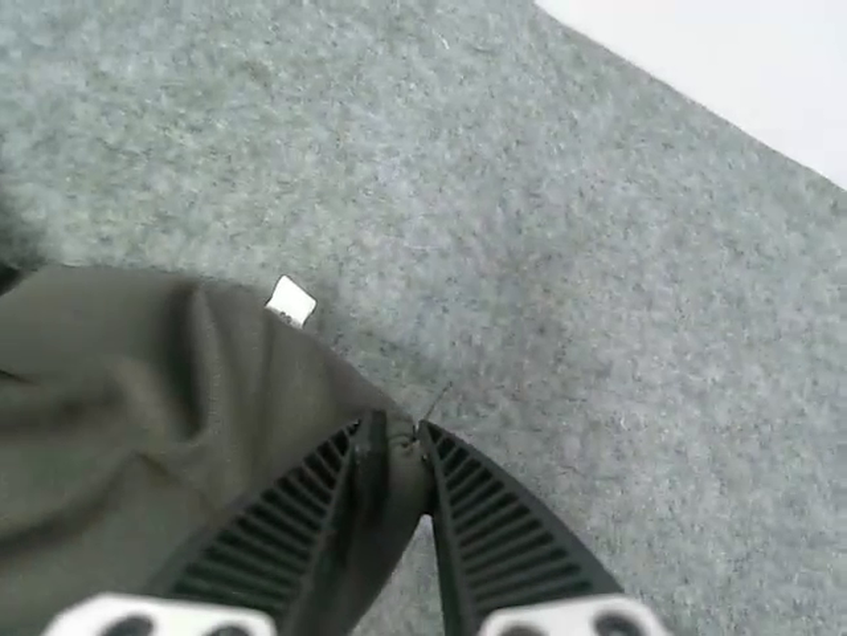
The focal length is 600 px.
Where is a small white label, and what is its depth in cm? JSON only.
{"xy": [293, 302], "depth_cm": 19.2}
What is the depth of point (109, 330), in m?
0.158
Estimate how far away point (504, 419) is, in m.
0.214
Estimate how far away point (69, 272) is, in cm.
16.3
